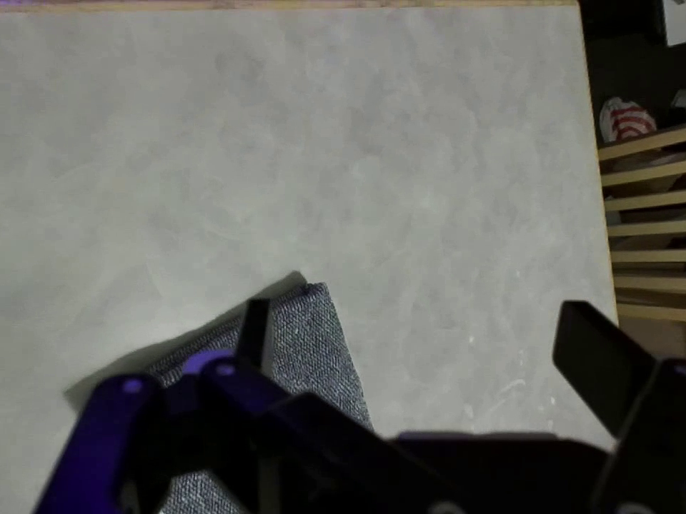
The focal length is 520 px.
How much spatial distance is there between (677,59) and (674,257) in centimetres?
232.7

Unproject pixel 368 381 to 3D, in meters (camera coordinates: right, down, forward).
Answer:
(0.026, 0.131, 0.549)

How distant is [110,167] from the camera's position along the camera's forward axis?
38.7 centimetres

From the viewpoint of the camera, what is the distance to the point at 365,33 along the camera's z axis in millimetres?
538

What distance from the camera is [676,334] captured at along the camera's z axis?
125.3cm

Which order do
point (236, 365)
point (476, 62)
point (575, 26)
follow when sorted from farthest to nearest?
point (575, 26) > point (476, 62) > point (236, 365)

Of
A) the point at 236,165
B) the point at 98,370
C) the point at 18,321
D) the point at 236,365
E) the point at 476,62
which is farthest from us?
the point at 476,62

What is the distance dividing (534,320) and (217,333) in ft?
1.57

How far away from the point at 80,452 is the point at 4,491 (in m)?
0.34

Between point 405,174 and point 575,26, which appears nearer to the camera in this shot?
point 405,174

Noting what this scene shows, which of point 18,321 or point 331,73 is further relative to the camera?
point 331,73

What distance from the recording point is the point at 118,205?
391 millimetres

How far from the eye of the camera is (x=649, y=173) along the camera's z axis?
3.790 feet

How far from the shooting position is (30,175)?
1.166 ft

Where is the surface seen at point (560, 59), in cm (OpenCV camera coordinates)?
(31.0, -28.3, 76.4)

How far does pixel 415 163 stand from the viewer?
1.928 feet

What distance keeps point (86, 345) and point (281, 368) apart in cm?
15.1

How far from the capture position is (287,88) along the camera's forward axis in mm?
482

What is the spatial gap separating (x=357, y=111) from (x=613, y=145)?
3.027 ft

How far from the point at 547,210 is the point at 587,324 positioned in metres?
0.65

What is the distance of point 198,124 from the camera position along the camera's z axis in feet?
1.41

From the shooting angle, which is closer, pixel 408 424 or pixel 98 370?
pixel 98 370

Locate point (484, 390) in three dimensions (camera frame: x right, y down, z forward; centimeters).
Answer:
(17.9, 17.0, 67.1)
